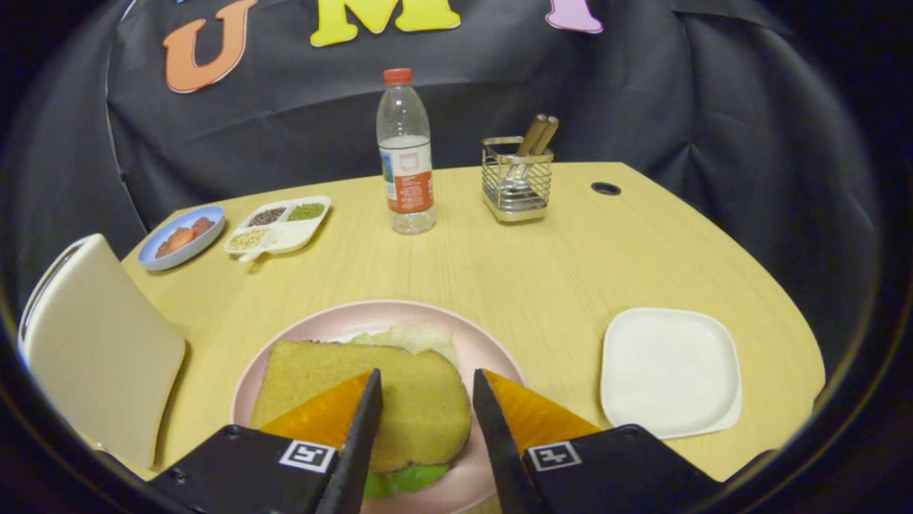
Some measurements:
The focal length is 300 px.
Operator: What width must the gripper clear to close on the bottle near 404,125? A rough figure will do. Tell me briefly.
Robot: It's about 58 millimetres across.
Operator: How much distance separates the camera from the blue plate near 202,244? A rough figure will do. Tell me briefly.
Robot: 380 millimetres.
